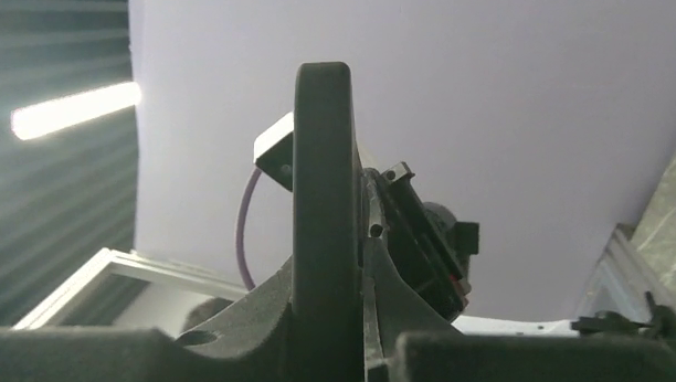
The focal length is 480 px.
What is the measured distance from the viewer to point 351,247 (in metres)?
0.10

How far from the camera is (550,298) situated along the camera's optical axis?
885mm

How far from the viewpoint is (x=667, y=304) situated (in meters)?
0.63

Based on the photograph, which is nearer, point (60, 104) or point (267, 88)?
point (267, 88)

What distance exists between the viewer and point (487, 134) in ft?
2.55

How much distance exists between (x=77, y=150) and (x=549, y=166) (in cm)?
286.7

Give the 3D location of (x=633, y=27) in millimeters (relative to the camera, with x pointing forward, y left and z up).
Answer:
(672, -435, 242)

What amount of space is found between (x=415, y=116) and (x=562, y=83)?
0.23 meters

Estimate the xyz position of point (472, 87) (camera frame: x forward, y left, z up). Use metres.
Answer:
(0.750, -0.215, 0.165)

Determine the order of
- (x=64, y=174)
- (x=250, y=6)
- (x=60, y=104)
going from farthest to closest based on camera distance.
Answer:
(x=64, y=174) > (x=60, y=104) > (x=250, y=6)

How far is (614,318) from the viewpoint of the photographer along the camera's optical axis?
0.58m

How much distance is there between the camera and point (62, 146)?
2770mm

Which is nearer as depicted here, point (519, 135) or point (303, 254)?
point (303, 254)

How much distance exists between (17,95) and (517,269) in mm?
2483

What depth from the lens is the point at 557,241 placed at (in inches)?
32.84

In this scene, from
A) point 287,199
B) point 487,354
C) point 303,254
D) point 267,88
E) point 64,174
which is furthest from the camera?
point 64,174

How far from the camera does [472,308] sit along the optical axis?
92.1 cm

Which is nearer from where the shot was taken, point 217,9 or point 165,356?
point 165,356

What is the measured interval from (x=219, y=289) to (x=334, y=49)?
1.680 ft

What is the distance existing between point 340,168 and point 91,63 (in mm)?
3189

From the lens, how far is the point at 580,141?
754 mm

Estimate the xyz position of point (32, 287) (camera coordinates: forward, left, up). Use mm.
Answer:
(2782, 1712, -541)
